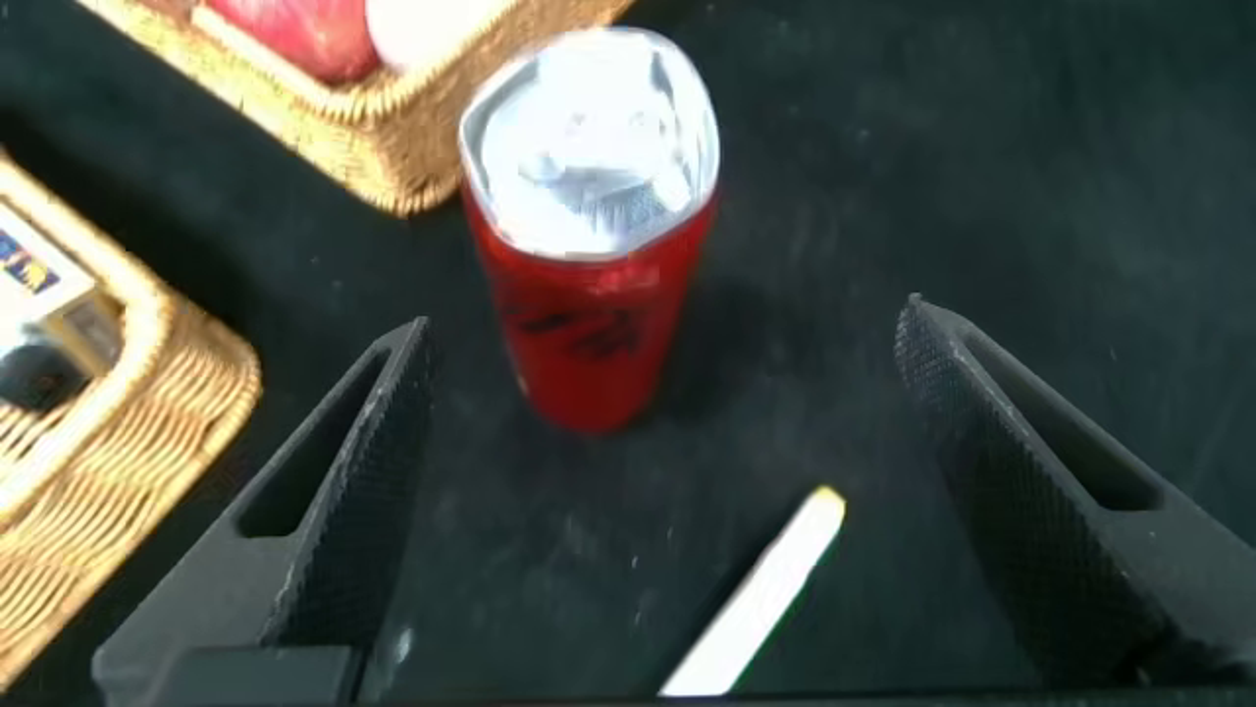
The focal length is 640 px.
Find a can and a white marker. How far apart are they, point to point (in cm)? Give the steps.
Can: at (585, 128), depth ≈ 13.1 cm
White marker: at (721, 654), depth ≈ 22.4 cm
Difference in the image plane ≈ 16.0 cm
Depth difference = 22.4 − 13.1 = 9.3 cm
Distance = √(difference in the image plane² + depth difference²) = √(16.0² + 9.3²) = 18.5 cm
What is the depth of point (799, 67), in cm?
33.1
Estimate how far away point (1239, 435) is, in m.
0.273
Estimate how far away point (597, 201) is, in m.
0.129
